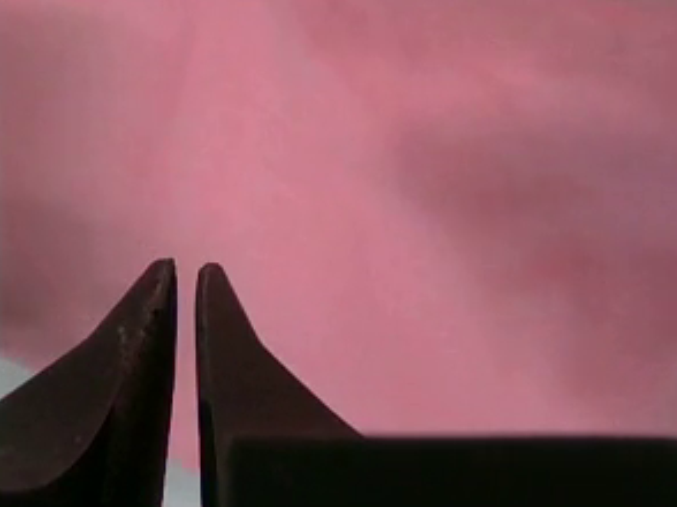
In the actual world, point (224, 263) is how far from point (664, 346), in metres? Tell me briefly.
The distance separating point (224, 263) and point (664, 346) is roughly 0.110 m.
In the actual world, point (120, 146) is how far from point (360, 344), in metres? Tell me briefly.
The distance separating point (120, 146) and point (360, 344) is roughly 0.086 m.
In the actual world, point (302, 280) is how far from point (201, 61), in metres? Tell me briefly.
The distance separating point (302, 280) and point (201, 61) is roughly 0.061 m.
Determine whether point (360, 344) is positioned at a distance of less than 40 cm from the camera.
yes
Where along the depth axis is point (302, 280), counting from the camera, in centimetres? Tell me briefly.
Relative to the camera, point (302, 280) sits at a depth of 23.4 cm.
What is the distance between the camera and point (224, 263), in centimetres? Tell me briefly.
The range from the camera to point (224, 263) is 24.6 cm.
